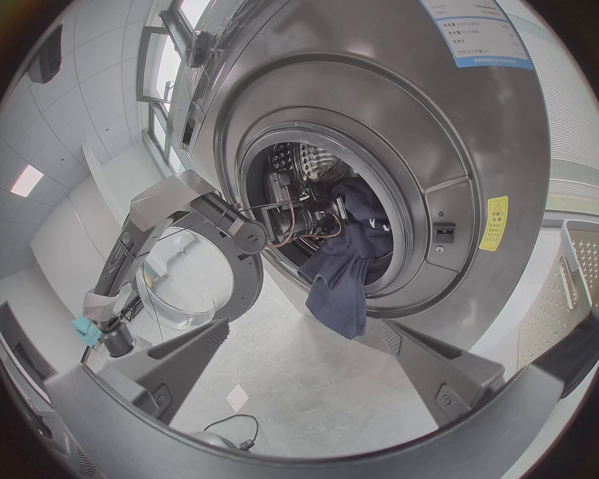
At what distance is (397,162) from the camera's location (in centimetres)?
12.1

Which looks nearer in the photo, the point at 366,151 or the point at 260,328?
the point at 366,151

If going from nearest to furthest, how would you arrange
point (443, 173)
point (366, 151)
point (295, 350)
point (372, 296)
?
point (443, 173) < point (366, 151) < point (372, 296) < point (295, 350)

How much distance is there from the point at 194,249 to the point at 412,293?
1.476 ft

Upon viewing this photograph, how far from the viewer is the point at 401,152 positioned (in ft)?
0.37

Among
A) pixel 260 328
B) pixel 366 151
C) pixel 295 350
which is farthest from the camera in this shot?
pixel 260 328

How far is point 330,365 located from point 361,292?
0.38 meters

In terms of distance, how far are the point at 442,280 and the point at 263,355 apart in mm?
684

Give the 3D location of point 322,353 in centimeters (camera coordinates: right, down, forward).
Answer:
(8.0, 40.4, 49.7)

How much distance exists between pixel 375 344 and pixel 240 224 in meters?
0.50

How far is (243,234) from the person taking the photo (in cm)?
23.4

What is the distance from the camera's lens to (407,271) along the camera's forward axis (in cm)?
18.5

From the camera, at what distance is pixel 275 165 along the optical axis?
28.9 cm

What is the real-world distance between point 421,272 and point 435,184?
115 millimetres

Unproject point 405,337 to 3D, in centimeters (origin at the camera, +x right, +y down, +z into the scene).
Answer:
(5.5, 5.1, 6.6)

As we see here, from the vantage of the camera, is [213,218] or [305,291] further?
[305,291]

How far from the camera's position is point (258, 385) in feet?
1.52

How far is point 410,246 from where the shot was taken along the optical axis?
15.9 cm

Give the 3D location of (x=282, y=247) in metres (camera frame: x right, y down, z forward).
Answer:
(-0.043, 0.021, 0.402)

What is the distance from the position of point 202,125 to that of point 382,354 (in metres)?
0.74

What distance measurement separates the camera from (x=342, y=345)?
1.602ft

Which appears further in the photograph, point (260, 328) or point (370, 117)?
point (260, 328)

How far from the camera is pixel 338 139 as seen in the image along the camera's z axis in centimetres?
13.6
